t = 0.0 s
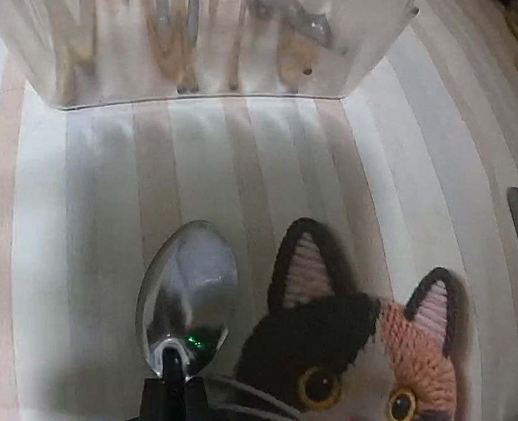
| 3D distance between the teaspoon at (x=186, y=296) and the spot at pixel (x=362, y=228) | 3.1 inches |
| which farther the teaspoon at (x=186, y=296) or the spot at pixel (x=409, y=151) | the spot at pixel (x=409, y=151) |
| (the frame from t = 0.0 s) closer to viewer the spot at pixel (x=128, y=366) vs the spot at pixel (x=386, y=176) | the spot at pixel (x=128, y=366) |
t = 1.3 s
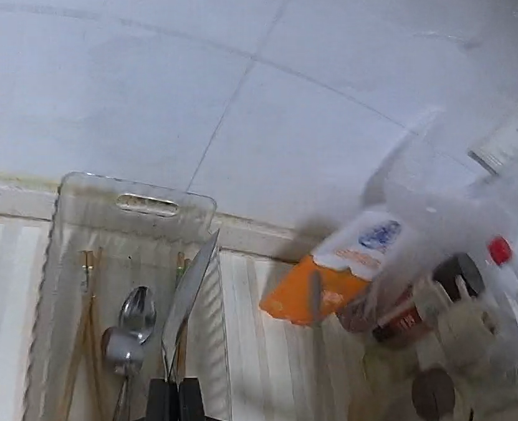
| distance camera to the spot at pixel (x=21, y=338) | 10.9 inches |
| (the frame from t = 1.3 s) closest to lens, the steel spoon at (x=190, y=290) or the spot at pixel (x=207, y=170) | the steel spoon at (x=190, y=290) |
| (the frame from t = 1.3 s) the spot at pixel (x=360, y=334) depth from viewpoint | 19.1 inches |
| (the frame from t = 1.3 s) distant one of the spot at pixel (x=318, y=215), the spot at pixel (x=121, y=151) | the spot at pixel (x=318, y=215) |
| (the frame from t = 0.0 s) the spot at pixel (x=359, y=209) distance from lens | 6.4 inches |
